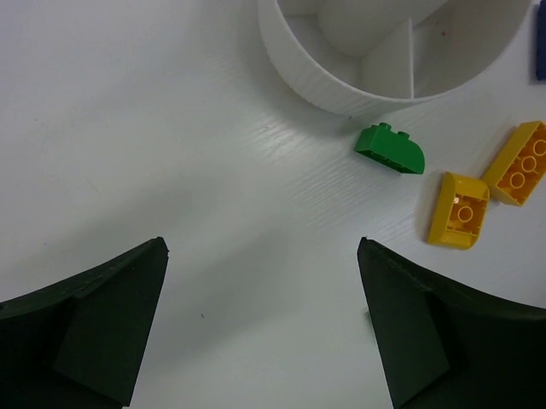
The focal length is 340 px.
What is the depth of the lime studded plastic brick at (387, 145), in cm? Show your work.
True size ≈ 5.2 cm
Edges: (361, 133), (424, 162)
Size in the image = √((424 − 361)² + (162 − 133)²) = 69 px
Distance = focal length × true size ÷ size in the image = 340 × 5.2 ÷ 69 = 25.6 cm
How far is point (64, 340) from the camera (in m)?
0.078
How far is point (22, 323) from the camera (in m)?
0.066
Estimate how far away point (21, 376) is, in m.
0.066
